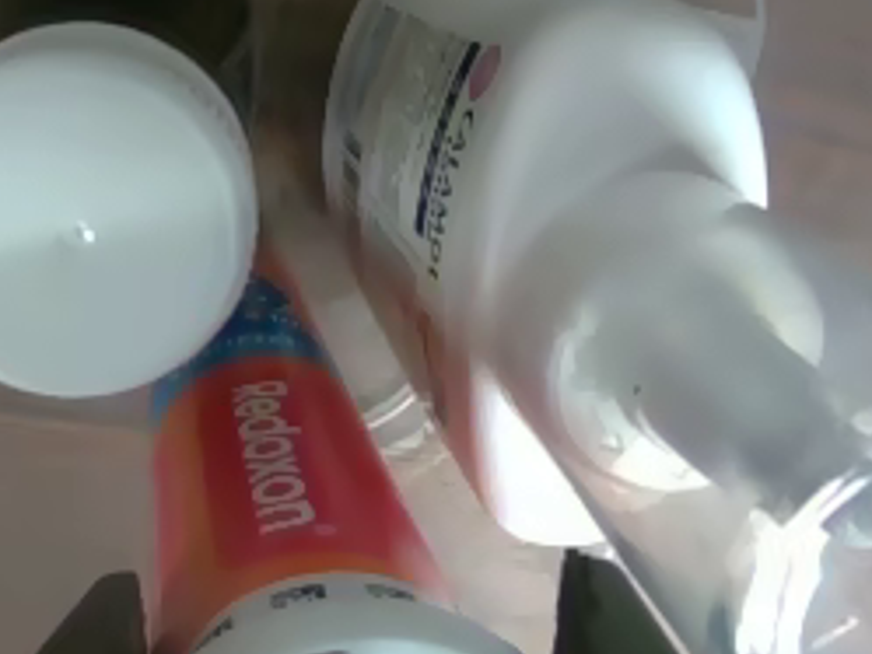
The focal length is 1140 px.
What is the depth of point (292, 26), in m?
0.205
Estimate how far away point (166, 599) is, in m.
0.096
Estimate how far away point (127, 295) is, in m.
0.094
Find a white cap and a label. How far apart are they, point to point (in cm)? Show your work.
White cap: at (71, 201), depth ≈ 9.1 cm
Label: at (281, 508), depth ≈ 9.7 cm
Gap across the image ≈ 3.1 cm
Depth gap = 9.7 - 9.1 = 0.6 cm
Distance = √(gap across the image² + depth gap²) = √(3.1² + 0.6²) = 3.2 cm
